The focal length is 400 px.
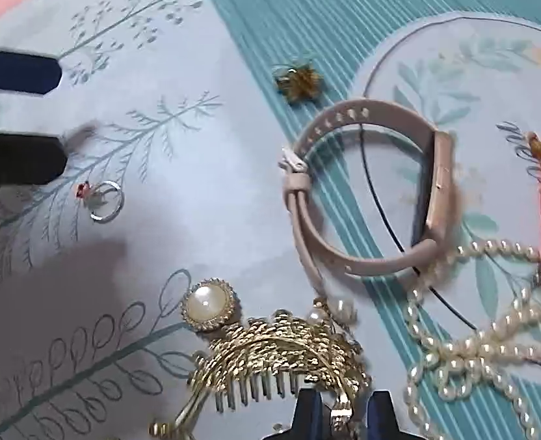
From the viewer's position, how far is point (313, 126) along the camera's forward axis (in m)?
0.143

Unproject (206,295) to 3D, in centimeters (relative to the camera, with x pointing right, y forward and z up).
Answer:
(-2.3, 13.8, -2.6)

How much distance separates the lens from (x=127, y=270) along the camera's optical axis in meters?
0.147

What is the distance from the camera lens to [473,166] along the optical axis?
0.484 feet

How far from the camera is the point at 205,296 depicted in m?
0.137

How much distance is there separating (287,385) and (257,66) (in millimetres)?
140

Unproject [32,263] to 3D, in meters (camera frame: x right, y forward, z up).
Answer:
(-0.107, 0.156, -0.013)

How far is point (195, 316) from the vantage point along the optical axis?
0.442ft

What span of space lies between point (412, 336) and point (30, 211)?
175 mm

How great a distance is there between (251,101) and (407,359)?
0.123 meters

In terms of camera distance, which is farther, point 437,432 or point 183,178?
point 183,178

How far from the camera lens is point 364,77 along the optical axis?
17.1 centimetres

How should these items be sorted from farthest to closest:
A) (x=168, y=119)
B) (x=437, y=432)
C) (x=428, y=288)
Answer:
(x=168, y=119) > (x=428, y=288) > (x=437, y=432)

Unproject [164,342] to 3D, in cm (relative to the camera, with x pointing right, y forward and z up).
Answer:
(-3.9, 13.5, -4.2)

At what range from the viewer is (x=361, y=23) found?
0.613 feet

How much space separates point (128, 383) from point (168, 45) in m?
0.164

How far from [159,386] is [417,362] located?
0.090 metres

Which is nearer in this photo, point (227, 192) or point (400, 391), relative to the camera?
point (400, 391)

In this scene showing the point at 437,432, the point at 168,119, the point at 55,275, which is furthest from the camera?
the point at 168,119

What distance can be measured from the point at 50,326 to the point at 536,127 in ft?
0.753

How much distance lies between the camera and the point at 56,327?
0.143 m

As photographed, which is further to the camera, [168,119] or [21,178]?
[168,119]

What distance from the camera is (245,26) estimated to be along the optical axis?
7.60 inches
